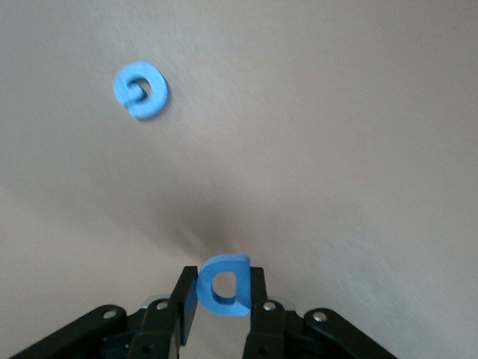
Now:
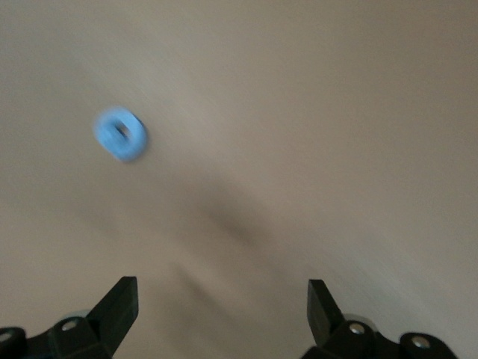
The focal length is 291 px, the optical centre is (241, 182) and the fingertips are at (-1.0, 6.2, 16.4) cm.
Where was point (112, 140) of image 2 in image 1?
[131, 95]
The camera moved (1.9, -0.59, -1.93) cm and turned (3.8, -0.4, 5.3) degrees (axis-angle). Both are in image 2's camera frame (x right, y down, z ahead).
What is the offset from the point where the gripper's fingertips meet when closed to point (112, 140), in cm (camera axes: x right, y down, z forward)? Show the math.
In image 1: (131, 95)
Lens distortion: small
With the camera's turn undone = (131, 95) rotated by (-3.8, 0.4, -5.3) degrees = (129, 126)
Shift in x = 129 - 112 = 17 px
Pixels from centre = 129 - 241 = -112 px
Depth = (focal length · move right - pixels from centre · move ahead) / shift = (291 · 1.9 - (-112) · (-1.93)) / 17 = (552.9 - 216.16) / 17 = 336.74 / 17 = 19.8 cm
Right of the camera = (x - centre x) · depth / focal length = (112 - 241) · 19.8 / 291 = -8.8 cm
Down from the camera = (y - centre y) · depth / focal length = (140 - 182) · 19.8 / 291 = -2.9 cm
From the fingertips = (right, down, depth) - fingertips = (-8.8, -2.9, 19.8) - (-1.0, 6.2, 16.4) = (-7.8, -9.1, 3.4) cm
Between the fingers? no
